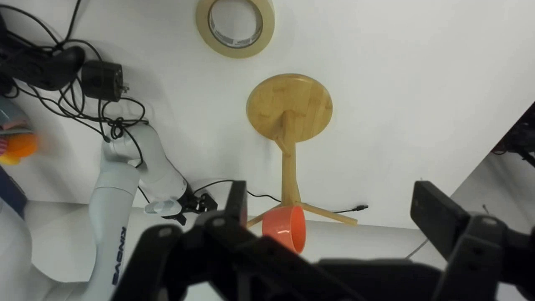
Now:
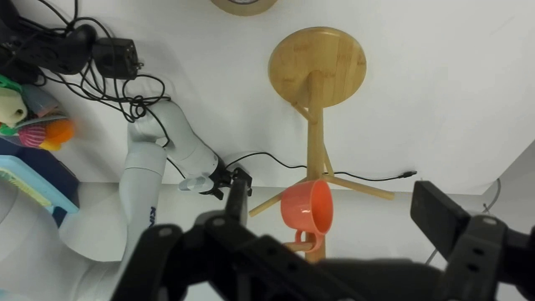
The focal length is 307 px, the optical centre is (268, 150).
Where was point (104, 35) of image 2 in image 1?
[95, 58]
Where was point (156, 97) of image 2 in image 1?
[135, 120]
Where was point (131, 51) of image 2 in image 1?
[119, 75]
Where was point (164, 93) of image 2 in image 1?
[143, 117]
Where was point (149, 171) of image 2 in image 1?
[122, 192]
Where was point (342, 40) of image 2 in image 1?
[315, 87]
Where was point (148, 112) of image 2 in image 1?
[125, 133]
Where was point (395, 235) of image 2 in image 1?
hidden
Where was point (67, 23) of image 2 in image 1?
[57, 43]
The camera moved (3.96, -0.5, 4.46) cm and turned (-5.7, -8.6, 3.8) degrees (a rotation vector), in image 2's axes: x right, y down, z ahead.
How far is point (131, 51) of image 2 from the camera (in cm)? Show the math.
Same point in image 1: (119, 75)
Lens distortion: small
Without the rotation = (119, 75) rotated by (5.7, 8.6, -3.8) degrees = (164, 56)
Parallax in x = 164 - 131 = 33 px
Pixels from centre = 164 - 268 = -104 px
Depth = (focal length × move right - pixels from centre × move ahead) / parallax = (307 × 3.96 - (-104) × 4.46) / 33 = (1215.72 - (-463.84)) / 33 = 1679.56 / 33 = 50.9 cm
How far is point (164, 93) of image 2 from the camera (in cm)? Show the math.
Same point in image 1: (143, 117)
Lens distortion: small
Without the rotation = (143, 117) rotated by (5.7, 8.6, -3.8) degrees = (190, 95)
Parallax in x = 190 - 164 = 26 px
Pixels from centre = 190 - 268 = -78 px
Depth = (focal length × move right - pixels from centre × move ahead) / parallax = (307 × 3.96 - (-78) × 4.46) / 26 = (1215.72 - (-347.88)) / 26 = 1563.6 / 26 = 60.1 cm
